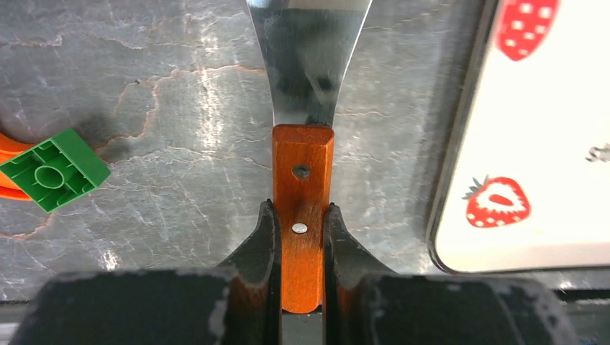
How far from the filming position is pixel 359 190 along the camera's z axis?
0.744 ft

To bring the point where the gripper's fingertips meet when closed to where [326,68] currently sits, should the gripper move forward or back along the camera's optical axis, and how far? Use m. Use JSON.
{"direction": "back", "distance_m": 0.033}

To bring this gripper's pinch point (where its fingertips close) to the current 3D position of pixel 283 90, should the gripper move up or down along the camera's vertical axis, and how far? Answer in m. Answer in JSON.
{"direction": "up", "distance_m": 0.050}

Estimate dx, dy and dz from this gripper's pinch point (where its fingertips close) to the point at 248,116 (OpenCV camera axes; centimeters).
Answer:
(-3.6, -5.4, 4.5)

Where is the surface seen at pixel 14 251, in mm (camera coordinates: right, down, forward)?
(-204, 54, 214)

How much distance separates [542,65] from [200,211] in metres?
0.248

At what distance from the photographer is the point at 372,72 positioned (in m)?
0.191

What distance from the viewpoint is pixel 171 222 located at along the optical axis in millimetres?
219

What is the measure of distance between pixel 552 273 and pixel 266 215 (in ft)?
1.009

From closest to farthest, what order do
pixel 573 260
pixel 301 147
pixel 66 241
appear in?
pixel 301 147, pixel 66 241, pixel 573 260

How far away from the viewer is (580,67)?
20.3cm

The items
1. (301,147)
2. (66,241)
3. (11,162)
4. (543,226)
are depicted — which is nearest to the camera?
(301,147)

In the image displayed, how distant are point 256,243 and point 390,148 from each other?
5.70 inches

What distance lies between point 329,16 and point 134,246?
0.207 m

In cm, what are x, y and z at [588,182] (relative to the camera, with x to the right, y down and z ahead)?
(22.2, 0.7, 24.6)

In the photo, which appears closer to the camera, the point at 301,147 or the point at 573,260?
the point at 301,147

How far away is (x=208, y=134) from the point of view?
0.642ft

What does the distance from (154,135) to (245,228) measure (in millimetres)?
89

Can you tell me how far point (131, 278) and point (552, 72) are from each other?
0.846 ft

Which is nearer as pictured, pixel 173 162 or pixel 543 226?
pixel 173 162

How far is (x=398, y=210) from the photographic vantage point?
0.781 feet

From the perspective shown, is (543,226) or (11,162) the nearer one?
(11,162)

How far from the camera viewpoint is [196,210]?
21.7cm

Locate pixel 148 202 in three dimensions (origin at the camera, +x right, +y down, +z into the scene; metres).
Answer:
(-0.110, 0.019, 0.210)

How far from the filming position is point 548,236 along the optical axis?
0.265 metres

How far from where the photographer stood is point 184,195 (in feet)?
0.694

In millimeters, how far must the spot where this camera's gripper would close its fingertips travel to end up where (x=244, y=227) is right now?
94
